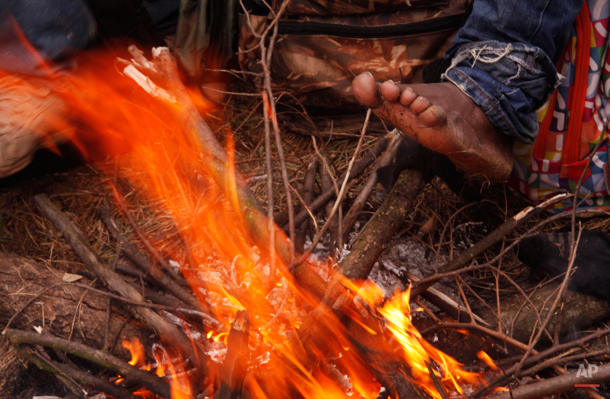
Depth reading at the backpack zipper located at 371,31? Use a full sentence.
In camera coordinates, the backpack zipper located at 371,31 has a depth of 71.0cm.
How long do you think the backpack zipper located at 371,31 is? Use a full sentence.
End to end, the backpack zipper located at 371,31 spans about 30.3cm.
